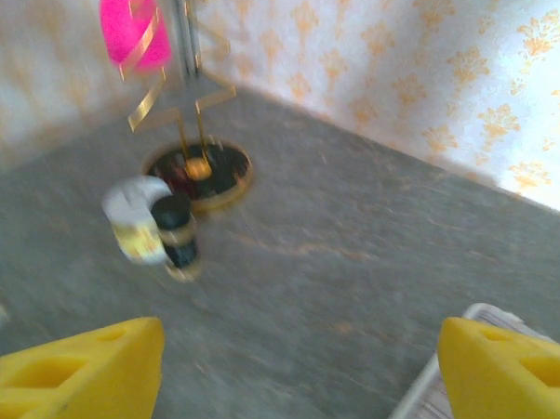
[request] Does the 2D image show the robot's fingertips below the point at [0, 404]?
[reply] No.
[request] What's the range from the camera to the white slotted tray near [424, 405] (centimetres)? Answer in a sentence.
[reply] The estimated depth of the white slotted tray near [424, 405] from the camera is 28.2 cm.
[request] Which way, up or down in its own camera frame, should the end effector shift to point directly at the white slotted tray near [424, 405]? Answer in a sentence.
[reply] Pointing the TCP at the white slotted tray near [424, 405] means moving it in the image down.
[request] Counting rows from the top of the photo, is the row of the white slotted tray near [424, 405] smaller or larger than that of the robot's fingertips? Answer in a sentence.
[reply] The row number is larger for the white slotted tray near [424, 405].
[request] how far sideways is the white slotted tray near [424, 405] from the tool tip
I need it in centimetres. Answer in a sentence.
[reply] The lateral shift required before the jaws line up with the white slotted tray near [424, 405] is 9.6 cm right.
